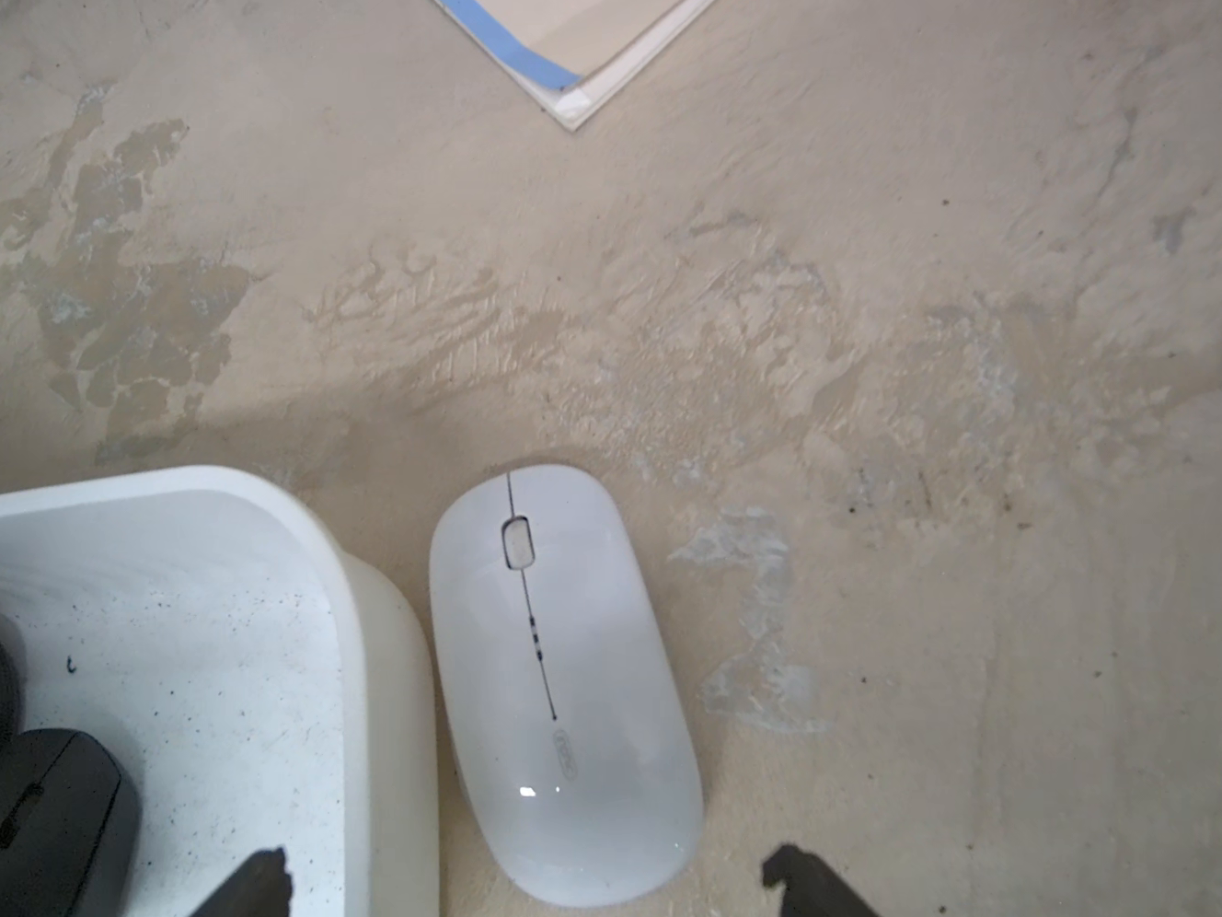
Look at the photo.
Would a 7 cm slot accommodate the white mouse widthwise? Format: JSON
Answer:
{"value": true}
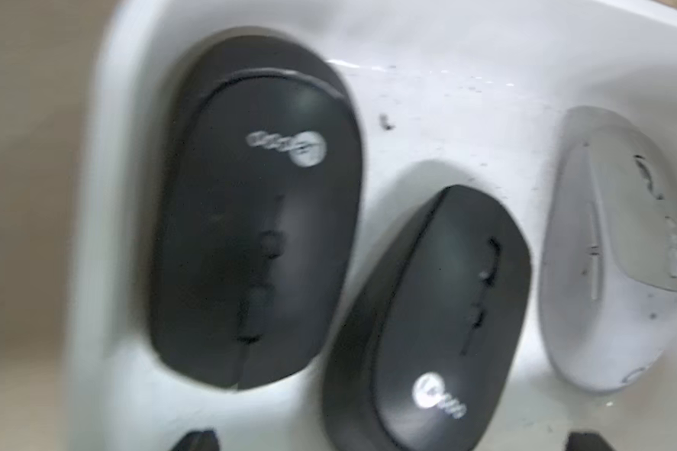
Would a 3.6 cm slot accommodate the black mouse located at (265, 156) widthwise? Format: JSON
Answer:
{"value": false}
